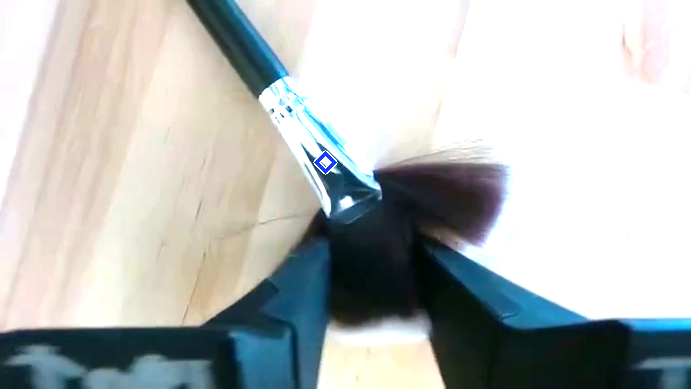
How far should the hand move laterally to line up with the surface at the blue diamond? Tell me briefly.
Approximately 1.5 cm to the left.
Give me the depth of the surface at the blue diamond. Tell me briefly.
Close to 9.4 cm.
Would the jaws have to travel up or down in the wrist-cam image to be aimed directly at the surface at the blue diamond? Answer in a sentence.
Go up to aim at the surface at the blue diamond.
